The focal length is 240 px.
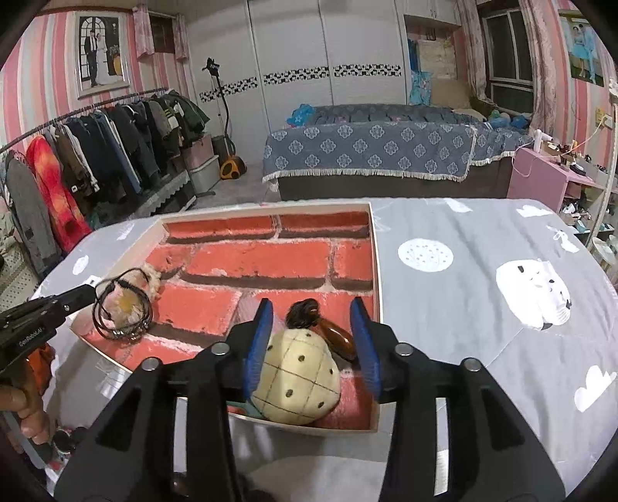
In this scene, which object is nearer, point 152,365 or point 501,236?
point 152,365

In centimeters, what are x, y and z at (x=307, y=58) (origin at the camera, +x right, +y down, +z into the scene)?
(-1.3, -244.9, 240.8)

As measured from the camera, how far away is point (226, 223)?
325 mm

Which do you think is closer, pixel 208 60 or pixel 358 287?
pixel 358 287

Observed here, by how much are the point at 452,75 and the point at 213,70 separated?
3.19 meters

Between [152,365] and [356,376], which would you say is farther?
[356,376]

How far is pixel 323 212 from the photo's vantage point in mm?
292

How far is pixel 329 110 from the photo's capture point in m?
2.60

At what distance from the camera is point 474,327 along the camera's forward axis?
15.2cm

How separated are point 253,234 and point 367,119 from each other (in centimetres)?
252.0

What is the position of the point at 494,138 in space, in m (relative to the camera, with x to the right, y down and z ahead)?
(1.178, -0.681, 1.055)

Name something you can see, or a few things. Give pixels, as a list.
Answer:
- brown pendant [337,337]
- black cords [116,333]

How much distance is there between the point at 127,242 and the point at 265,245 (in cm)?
30.0

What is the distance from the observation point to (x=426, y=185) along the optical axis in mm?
1302

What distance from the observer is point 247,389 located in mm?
65

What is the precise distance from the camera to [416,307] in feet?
0.61

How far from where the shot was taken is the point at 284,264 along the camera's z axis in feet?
0.84

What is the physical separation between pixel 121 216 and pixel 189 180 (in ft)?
3.27
